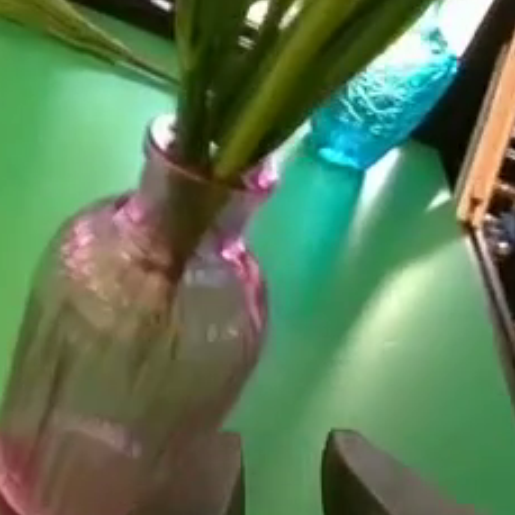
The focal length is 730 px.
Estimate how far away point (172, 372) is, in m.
0.15
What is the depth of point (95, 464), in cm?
17.6
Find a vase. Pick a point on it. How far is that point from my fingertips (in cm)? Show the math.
Where the fingertips would meet: pixel (260, 467), depth ≈ 11.0 cm
Vase: pixel (145, 324), depth ≈ 15.1 cm
Ahead = object depth − fingertip depth = 15.1 − 11.0 = 4.1 cm
Right of the fingertips ≈ -2.0 cm
Down from the fingertips ≈ -2.2 cm
Straight-line distance = √(ahead² + right² + down²) = √(4.1² + (-2.0)² + (-2.2)²) = 5.1 cm
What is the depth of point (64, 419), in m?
0.17
